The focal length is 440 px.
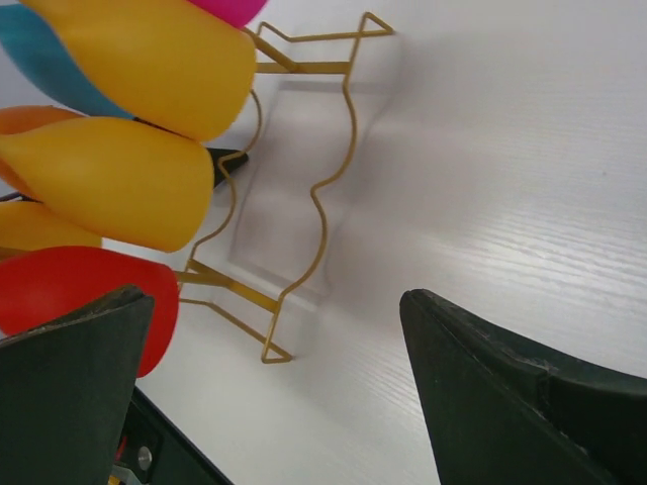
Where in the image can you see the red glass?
(60, 276)

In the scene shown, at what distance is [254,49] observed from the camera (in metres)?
0.28

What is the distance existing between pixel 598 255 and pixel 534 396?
0.895ft

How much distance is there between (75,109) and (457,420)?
330 mm

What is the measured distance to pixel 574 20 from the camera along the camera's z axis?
0.34 meters

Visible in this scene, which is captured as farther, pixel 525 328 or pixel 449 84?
pixel 449 84

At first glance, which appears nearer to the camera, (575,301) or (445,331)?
(445,331)

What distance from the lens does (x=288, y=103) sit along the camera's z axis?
0.51 m

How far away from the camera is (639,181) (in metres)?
0.30

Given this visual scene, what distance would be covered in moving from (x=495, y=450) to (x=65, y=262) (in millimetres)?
254

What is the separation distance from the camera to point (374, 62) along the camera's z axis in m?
0.44

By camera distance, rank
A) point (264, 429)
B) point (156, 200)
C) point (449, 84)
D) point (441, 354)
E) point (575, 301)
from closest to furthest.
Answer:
point (441, 354) < point (156, 200) < point (575, 301) < point (449, 84) < point (264, 429)

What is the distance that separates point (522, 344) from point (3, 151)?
0.25 metres

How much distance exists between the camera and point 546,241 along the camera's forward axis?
0.33 m

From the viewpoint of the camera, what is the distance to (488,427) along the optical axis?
9.1cm

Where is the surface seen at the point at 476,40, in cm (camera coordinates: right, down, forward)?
(12.9, -17.1, 37.9)

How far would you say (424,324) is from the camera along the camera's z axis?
5.05 inches

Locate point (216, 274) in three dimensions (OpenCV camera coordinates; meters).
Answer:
(-0.132, 0.039, 0.527)
